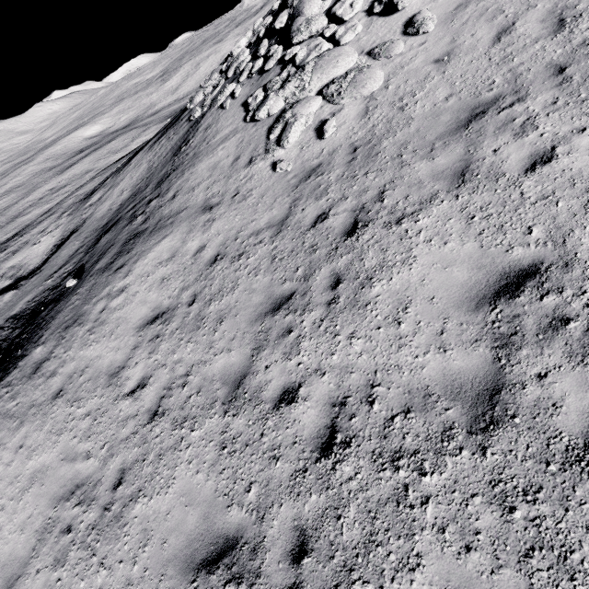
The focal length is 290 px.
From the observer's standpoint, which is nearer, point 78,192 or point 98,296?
point 98,296

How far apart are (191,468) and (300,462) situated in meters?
2.18

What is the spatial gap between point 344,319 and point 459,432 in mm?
2375

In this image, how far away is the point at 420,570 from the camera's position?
3.27 meters

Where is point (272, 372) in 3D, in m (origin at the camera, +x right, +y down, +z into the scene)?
(-0.41, 1.46, 5.54)

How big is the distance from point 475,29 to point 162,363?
37.1 feet

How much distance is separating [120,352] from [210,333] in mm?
3244

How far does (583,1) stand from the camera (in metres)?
6.05

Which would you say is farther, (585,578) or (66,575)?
(66,575)

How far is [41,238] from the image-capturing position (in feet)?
79.6

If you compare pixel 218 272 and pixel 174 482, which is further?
pixel 218 272

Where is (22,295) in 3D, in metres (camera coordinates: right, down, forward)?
(-15.14, 0.08, 16.39)

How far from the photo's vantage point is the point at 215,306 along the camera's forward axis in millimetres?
7324

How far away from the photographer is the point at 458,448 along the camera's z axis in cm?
366

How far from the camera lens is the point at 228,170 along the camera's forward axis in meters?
11.0

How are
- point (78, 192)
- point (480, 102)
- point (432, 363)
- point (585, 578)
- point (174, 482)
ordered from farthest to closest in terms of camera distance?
point (78, 192), point (480, 102), point (174, 482), point (432, 363), point (585, 578)

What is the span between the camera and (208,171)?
11852mm

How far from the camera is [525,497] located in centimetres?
318

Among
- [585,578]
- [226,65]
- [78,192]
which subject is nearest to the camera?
[585,578]

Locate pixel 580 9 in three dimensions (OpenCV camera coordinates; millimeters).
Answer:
(5841, -5822, 6020)

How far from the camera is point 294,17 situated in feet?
40.7

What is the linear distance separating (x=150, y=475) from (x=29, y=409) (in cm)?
565

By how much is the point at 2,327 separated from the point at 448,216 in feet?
65.4
